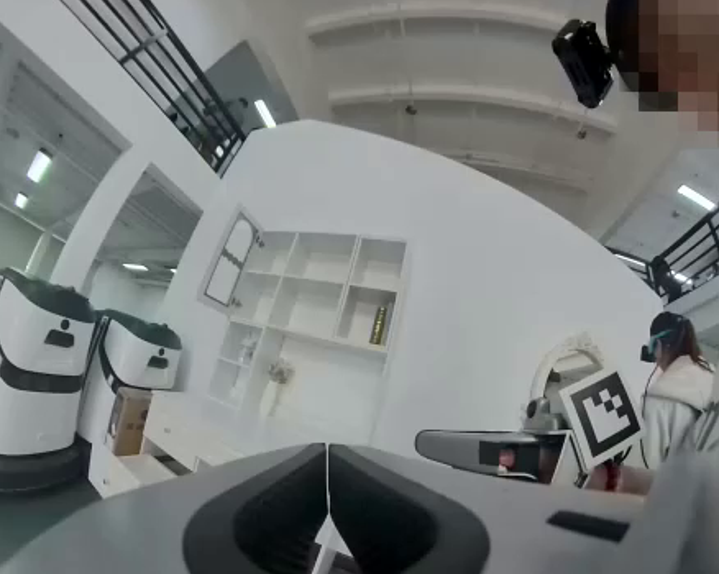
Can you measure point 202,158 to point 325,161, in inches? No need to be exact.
From point 202,158 to point 325,161 it is 52 inches.
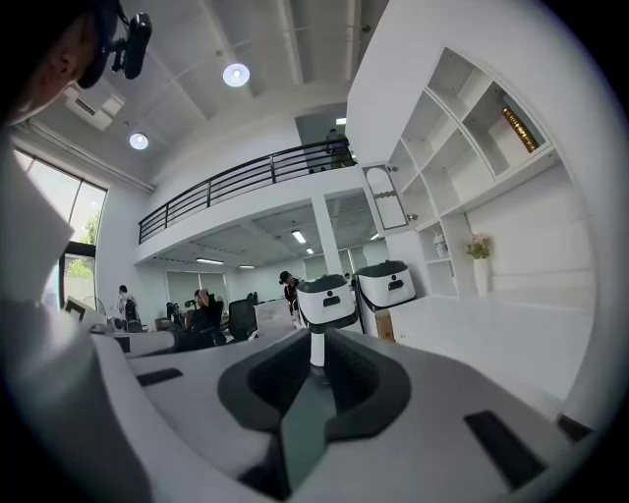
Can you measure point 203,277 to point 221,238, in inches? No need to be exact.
From point 203,277 to point 221,238 it is 136 inches.
